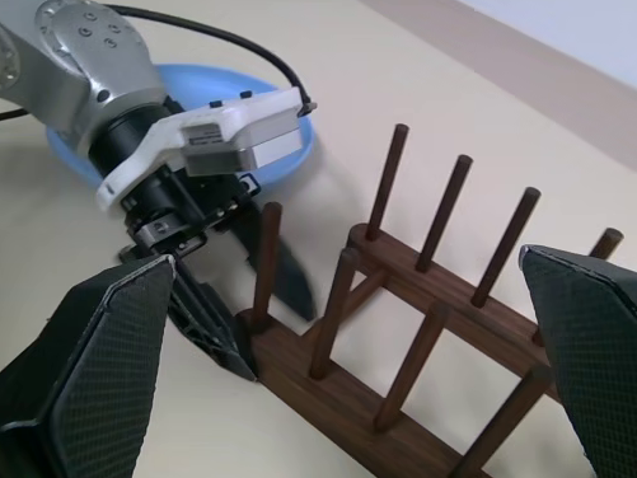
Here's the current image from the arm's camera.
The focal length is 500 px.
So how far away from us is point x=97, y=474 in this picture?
About 0.066 meters from the camera.
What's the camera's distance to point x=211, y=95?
Approximately 0.427 meters.
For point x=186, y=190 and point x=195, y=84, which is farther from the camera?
My answer is point x=195, y=84.
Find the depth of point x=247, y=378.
0.241 meters from the camera.
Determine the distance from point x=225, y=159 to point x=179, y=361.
Around 0.101 meters.
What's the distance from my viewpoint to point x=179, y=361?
Depth: 0.241 meters.
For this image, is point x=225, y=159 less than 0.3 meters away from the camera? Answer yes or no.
yes
